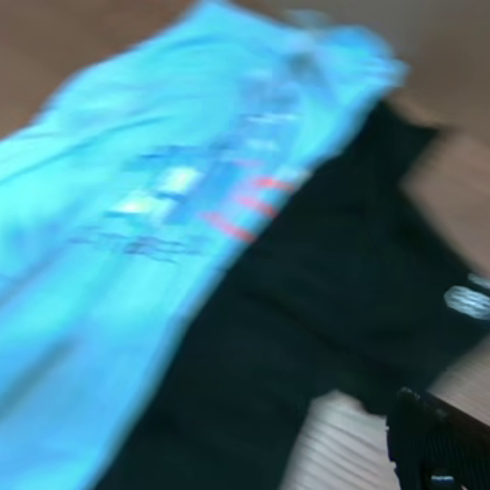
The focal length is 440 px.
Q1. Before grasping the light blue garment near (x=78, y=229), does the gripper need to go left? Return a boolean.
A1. true

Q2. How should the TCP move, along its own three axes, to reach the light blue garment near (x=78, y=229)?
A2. left 3.0 inches / down 2.1 inches / forward 8.3 inches

